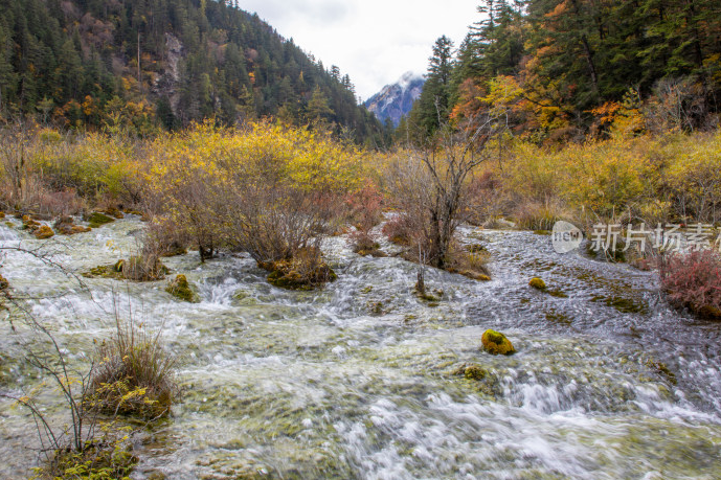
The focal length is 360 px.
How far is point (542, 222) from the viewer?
1208 centimetres

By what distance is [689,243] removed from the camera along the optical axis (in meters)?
6.63

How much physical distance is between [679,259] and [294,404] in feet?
21.3

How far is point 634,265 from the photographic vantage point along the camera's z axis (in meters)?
8.09

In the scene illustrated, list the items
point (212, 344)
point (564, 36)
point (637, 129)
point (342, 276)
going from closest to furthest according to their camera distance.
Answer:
point (212, 344) < point (342, 276) < point (637, 129) < point (564, 36)

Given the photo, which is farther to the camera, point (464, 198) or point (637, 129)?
point (637, 129)

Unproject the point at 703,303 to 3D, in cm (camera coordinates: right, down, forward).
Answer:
(531, 99, 558)

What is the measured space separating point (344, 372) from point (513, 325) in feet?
10.2

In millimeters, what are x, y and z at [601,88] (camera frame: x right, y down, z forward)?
(15343, -9663, 22953)

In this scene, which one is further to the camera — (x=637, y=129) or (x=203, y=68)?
(x=203, y=68)

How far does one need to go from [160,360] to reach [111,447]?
932 millimetres

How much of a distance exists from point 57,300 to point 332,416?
4441 millimetres

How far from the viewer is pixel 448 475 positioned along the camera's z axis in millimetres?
2664

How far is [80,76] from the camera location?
49225mm

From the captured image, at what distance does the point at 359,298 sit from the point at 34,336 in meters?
4.50

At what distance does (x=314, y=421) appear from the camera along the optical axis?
9.91ft

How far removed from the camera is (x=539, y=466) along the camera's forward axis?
283 centimetres

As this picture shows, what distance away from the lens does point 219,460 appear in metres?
2.40

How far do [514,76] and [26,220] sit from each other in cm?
3045

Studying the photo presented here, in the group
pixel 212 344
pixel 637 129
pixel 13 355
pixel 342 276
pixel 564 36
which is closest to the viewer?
pixel 13 355

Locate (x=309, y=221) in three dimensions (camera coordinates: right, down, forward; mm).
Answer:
(-1096, -402, 7825)

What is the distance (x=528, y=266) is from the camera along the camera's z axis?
27.8 feet
